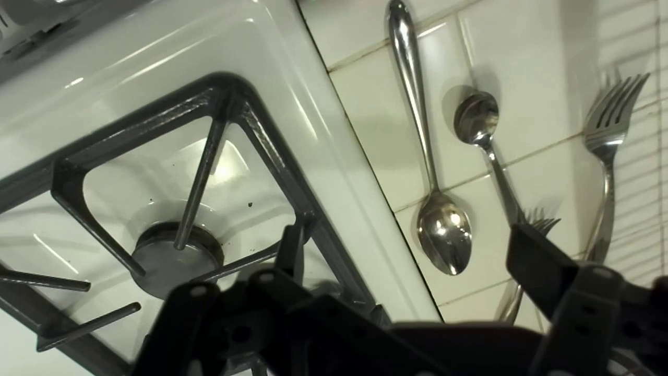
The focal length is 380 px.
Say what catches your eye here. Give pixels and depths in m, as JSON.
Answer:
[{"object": "stove", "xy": [342, 188], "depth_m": 0.274}]

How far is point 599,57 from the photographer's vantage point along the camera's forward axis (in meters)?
0.23

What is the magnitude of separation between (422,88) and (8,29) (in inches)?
9.57

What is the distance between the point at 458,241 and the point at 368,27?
0.520ft

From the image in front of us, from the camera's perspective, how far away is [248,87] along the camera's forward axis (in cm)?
22.9

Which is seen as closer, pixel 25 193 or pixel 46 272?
pixel 25 193

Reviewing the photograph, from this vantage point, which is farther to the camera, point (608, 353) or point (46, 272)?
point (46, 272)

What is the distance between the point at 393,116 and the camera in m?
0.25

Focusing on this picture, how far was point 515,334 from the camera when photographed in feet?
0.30

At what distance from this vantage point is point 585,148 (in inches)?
10.53

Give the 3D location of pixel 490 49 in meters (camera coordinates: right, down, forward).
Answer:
(0.092, -0.085, 0.228)

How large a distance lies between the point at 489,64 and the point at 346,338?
20.7 cm

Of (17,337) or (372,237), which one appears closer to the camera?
(372,237)

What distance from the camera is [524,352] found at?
0.09 m

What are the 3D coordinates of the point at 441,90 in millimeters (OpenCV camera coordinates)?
(65, -63, 239)

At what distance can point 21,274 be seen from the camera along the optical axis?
0.30m

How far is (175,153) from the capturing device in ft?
0.91

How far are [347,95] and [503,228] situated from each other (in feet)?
0.54
